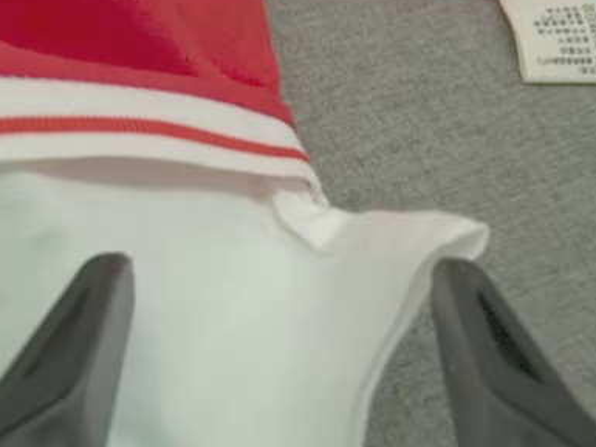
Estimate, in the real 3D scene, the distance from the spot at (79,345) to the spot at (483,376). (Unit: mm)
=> 45mm.
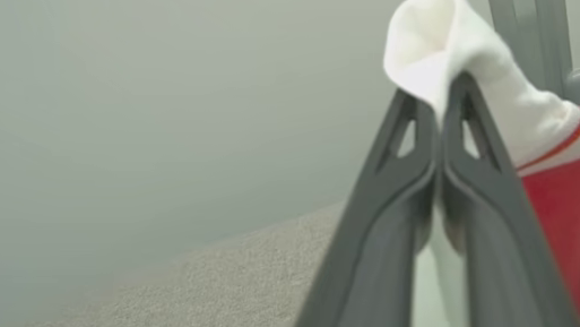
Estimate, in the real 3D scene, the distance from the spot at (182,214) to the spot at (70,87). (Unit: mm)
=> 214mm.
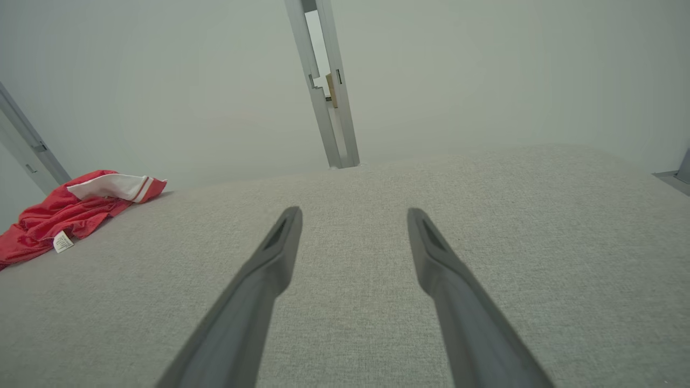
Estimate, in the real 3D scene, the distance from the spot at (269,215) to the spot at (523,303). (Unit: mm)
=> 304mm.
